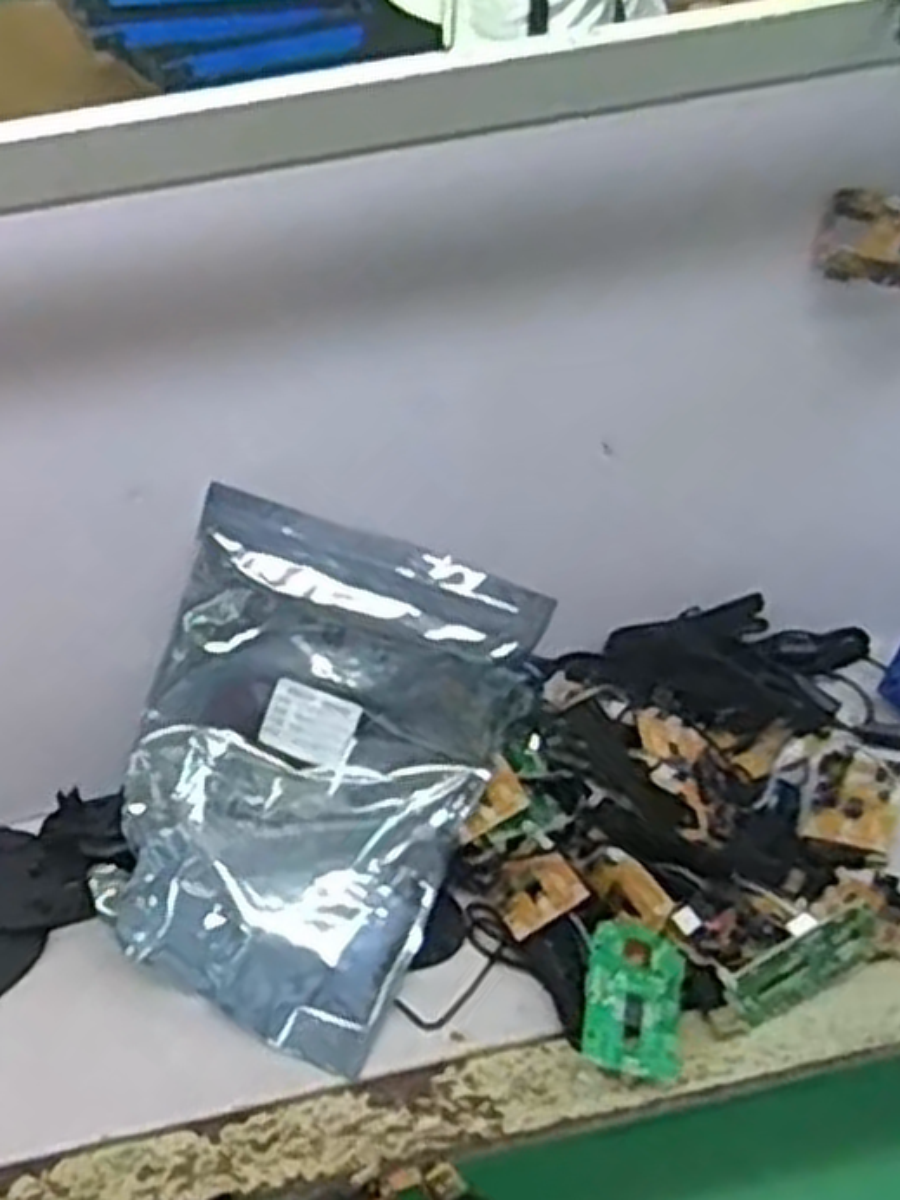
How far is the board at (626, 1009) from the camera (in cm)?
61.4
